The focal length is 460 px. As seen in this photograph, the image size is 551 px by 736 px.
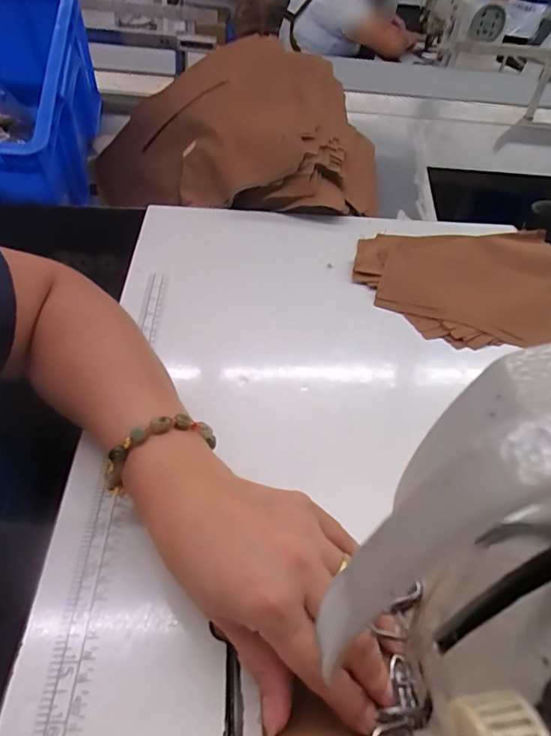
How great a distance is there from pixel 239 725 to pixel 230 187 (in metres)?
0.59

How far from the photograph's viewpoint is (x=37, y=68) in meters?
0.73

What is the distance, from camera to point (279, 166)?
62.1 centimetres

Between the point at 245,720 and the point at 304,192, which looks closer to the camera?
the point at 245,720

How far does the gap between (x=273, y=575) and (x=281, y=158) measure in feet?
1.82

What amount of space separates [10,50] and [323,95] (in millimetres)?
502

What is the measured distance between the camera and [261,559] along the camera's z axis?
22.0 centimetres

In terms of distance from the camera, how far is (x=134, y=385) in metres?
0.30

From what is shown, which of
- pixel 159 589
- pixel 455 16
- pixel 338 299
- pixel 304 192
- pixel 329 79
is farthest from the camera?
pixel 455 16

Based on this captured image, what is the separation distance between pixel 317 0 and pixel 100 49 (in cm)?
118.0

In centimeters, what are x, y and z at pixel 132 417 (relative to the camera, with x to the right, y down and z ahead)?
(-8.8, 3.0, 27.9)

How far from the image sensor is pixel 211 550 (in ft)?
0.75

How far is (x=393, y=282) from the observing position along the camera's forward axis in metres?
0.53

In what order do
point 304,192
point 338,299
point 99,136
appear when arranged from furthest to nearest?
point 99,136, point 304,192, point 338,299

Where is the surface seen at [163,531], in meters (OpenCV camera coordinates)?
(-0.061, 0.088, 0.247)

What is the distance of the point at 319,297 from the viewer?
0.56 meters

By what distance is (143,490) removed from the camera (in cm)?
26.2

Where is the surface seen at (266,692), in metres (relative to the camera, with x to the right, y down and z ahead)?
(-0.005, 0.162, 0.229)

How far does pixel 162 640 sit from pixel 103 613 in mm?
38

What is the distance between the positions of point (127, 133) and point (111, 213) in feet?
0.84

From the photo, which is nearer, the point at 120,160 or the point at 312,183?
the point at 312,183

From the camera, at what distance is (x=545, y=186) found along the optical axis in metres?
0.88

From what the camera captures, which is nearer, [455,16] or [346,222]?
[346,222]
